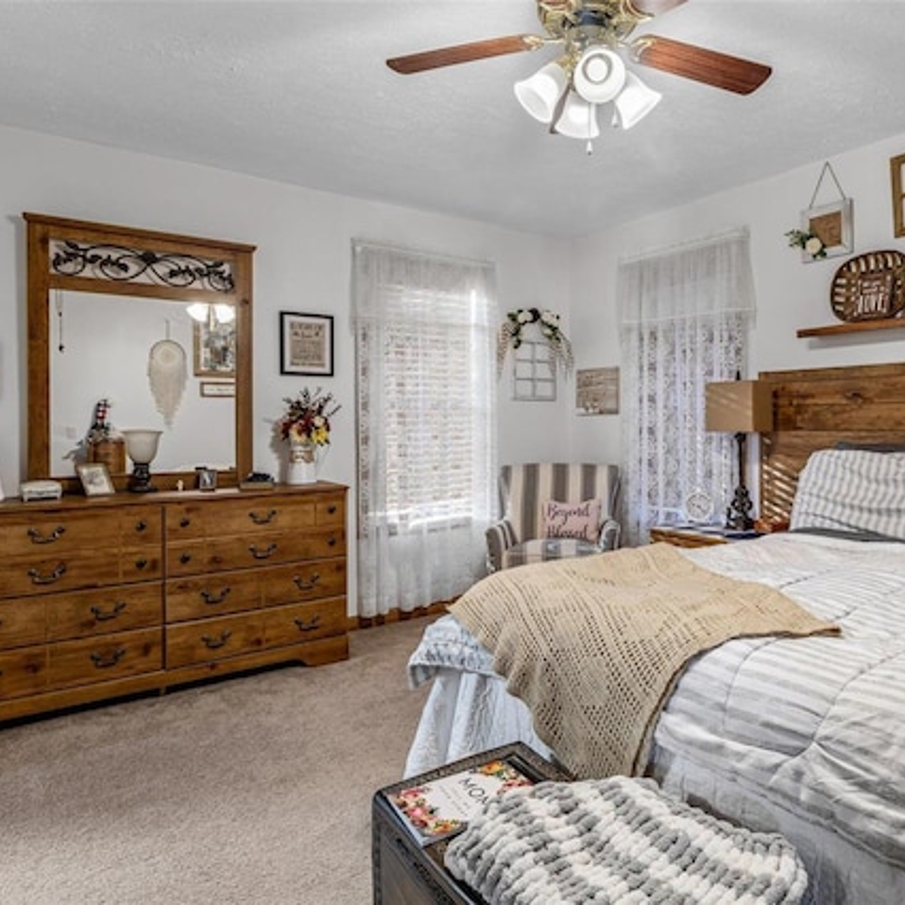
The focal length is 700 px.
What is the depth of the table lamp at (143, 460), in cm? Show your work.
Edge pixels: (142, 429), (142, 493)
Actual size: about 30.5 cm
Size in the image = 493 - 429 = 64 px
Distance from the camera = focal length * actual size / size in the image = 700 * 30.5 / 64 = 333.6 cm
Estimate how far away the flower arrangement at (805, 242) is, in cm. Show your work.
Edge pixels: (785, 233), (826, 255)
Actual size: about 23.6 cm
Size in the image = sqrt((826 - 785)^2 + (255 - 233)^2) = 47 px
Distance from the camera = focal length * actual size / size in the image = 700 * 23.6 / 47 = 351.5 cm
